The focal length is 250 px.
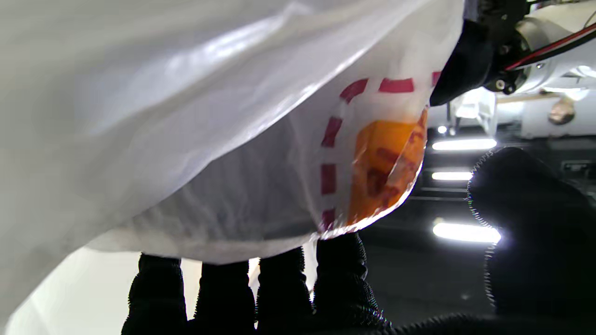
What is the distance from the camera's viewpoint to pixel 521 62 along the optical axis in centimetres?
26.8

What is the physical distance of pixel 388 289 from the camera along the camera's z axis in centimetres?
251.7

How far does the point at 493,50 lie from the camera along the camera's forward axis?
267 millimetres

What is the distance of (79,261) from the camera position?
1.226ft

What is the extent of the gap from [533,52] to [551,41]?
19 millimetres

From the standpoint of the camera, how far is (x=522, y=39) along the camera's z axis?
0.867 ft

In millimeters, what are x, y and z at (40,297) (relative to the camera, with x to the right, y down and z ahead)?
(-327, 169, 326)

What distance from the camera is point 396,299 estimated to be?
237.6 cm

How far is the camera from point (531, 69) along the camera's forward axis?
0.27 metres

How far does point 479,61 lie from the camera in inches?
10.14

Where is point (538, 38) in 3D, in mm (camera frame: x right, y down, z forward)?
(260, -136, 260)

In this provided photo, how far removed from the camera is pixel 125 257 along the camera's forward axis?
0.43 m

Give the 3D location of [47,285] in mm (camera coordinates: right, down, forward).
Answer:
(-326, 157, 335)
